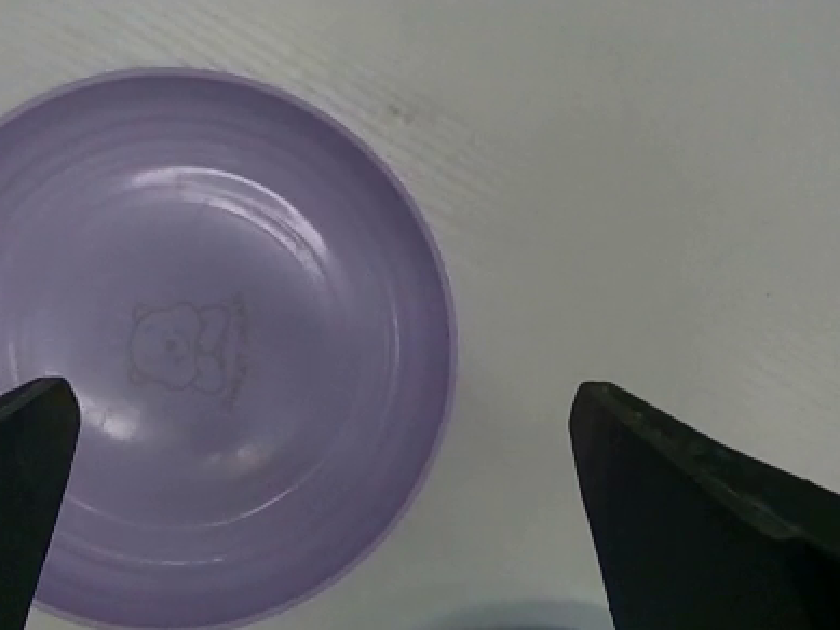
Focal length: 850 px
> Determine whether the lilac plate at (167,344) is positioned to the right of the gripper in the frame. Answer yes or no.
No.
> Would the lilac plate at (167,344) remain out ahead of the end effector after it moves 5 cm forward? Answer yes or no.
Yes.
